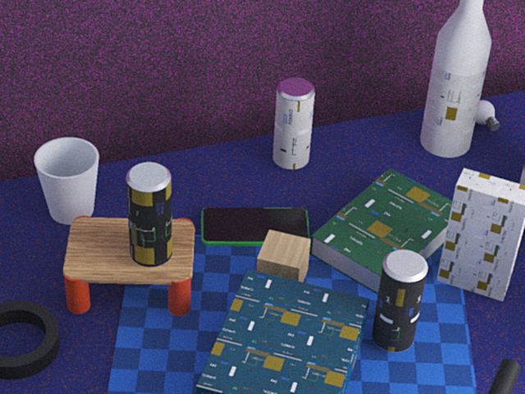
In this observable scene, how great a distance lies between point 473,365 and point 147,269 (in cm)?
42.1

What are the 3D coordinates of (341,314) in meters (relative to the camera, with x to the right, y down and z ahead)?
(0.096, 0.142, 1.377)

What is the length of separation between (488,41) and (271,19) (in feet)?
1.172

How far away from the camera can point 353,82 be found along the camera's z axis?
1.912 meters

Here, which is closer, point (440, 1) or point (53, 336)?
point (53, 336)

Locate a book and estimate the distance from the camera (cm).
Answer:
[382,227], 152.8 cm

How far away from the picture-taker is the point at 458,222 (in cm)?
143.0

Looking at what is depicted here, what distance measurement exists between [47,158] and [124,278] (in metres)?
0.245

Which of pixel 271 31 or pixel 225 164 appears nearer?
pixel 225 164

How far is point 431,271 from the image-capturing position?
4.987ft

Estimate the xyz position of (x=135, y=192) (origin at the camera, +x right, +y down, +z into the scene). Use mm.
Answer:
(-149, -5, 1335)

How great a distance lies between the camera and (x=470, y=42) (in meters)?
1.573

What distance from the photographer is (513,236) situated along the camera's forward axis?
4.621 ft

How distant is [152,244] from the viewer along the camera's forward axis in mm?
1387

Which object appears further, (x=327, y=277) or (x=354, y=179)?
(x=354, y=179)

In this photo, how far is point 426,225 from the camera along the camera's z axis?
1.535 m

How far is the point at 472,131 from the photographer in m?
1.694

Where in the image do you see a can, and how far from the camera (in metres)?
(293,123), 1.604 metres

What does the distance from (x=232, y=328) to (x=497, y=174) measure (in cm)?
53.6
